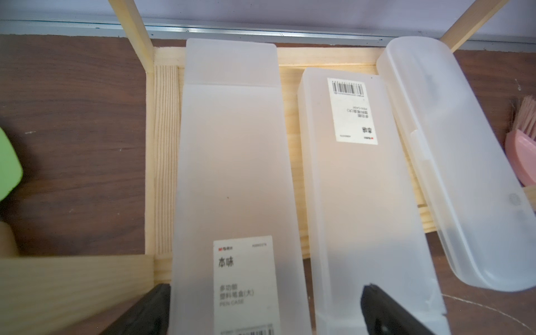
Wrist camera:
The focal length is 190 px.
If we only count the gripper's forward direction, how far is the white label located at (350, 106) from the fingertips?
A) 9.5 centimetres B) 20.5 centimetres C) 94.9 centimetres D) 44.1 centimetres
A
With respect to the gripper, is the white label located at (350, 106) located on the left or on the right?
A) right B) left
A
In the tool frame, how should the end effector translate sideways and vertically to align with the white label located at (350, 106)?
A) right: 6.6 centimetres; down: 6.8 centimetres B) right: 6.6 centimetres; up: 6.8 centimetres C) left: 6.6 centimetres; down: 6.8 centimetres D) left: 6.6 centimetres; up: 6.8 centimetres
B
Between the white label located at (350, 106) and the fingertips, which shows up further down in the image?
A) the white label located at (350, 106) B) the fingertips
B
